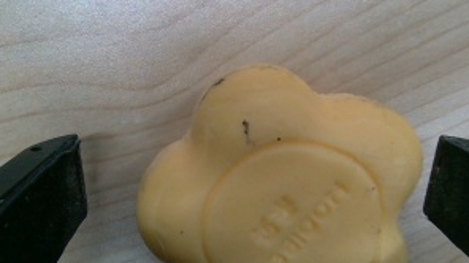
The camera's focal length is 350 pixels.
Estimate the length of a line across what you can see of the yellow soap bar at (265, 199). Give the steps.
Actual size: about 5.5 cm
Edge pixels: (144, 181), (397, 220)
Apparent size = sqrt((397 - 144)^2 + (220 - 181)^2) = 256 px
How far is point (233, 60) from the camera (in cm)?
9.6
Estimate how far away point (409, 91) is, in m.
0.099
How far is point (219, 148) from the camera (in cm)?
7.0
